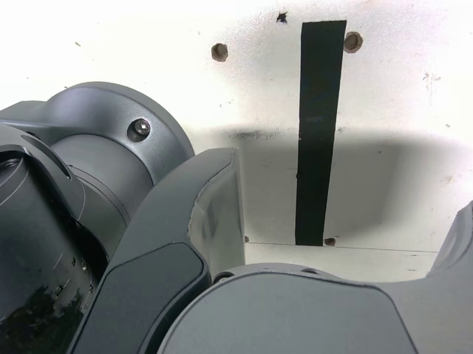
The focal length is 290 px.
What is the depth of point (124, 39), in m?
0.149
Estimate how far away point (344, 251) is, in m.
0.215
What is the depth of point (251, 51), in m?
0.144
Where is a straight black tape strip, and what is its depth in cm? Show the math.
Position in the image: (320, 133)
Edges: (298, 130), (334, 134)
Size in the image = sqrt((334 - 298)^2 + (134 - 130)^2) = 36 px
Physical size ≈ 2.0 cm
Depth = focal length * physical size / size in the image = 290 * 2.0 / 36 = 16.1 cm
